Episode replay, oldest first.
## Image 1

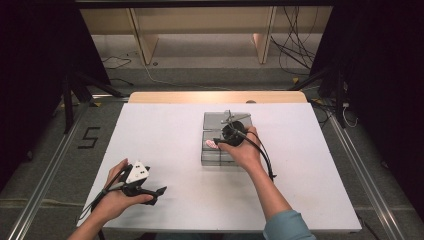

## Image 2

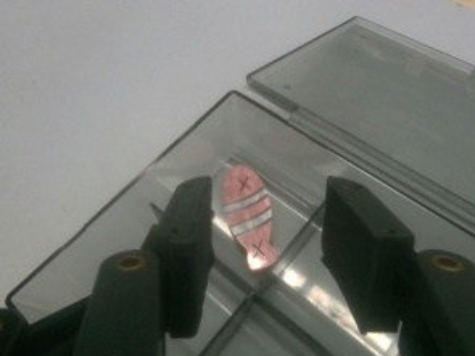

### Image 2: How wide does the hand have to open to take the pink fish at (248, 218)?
0.023 meters.

